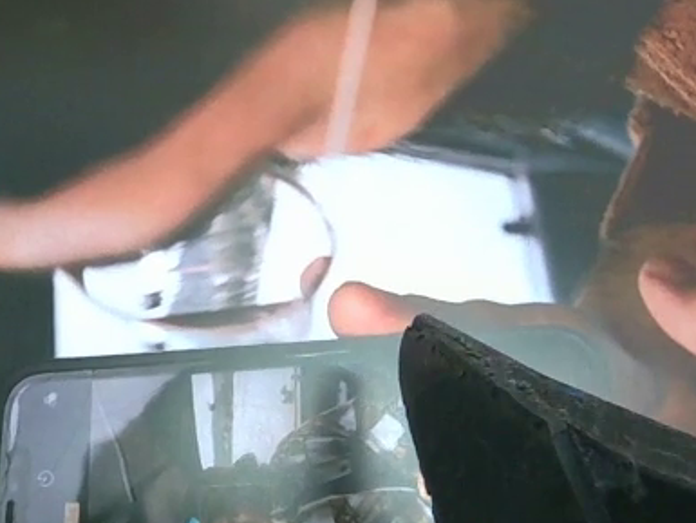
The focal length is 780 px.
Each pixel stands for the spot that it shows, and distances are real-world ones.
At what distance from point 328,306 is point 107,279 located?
0.051m

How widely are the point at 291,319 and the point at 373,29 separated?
83mm

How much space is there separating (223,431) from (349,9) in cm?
11.6

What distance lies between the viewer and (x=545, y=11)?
0.224 metres

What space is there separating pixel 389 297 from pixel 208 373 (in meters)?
0.046

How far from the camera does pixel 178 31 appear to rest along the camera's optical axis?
0.200m

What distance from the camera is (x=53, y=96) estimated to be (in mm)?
187

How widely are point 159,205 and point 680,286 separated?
125 mm

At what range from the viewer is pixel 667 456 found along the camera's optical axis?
9.0 centimetres

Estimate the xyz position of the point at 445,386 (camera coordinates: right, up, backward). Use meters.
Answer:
(0.015, -0.020, -0.134)

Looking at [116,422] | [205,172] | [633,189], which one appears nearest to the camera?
[116,422]

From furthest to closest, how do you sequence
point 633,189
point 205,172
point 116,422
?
1. point 633,189
2. point 205,172
3. point 116,422

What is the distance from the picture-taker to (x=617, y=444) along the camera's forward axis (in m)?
0.093

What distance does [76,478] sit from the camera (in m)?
0.160

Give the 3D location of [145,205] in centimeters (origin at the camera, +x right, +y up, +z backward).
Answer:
(-4.9, 1.3, -18.2)

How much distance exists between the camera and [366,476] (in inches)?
6.85

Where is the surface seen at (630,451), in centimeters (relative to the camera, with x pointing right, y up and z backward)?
(2.9, -2.0, -9.0)

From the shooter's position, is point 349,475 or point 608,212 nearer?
point 349,475

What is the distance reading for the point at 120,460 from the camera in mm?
163

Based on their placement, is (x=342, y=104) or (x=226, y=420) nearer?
(x=226, y=420)

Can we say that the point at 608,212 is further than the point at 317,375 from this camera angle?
Yes

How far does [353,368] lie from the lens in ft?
0.594
